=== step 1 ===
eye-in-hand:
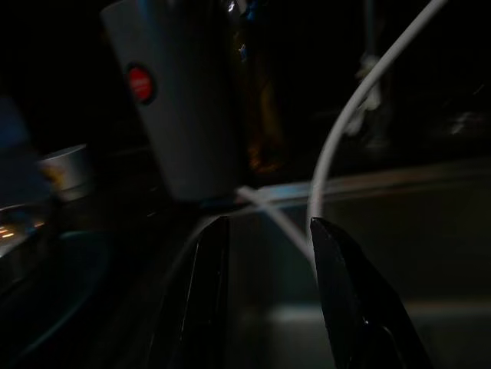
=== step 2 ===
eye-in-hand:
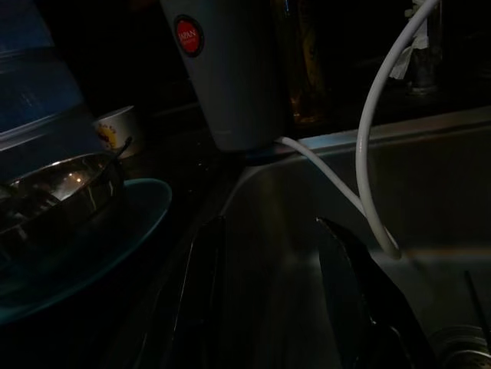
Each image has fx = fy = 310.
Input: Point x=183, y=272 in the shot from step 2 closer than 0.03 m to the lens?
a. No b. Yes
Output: a
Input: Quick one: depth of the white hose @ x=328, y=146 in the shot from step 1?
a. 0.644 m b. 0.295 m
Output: b
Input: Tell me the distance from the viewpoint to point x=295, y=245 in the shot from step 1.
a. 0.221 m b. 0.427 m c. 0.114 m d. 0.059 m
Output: b
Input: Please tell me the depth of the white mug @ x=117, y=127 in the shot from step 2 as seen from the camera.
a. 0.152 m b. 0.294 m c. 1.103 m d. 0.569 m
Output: d
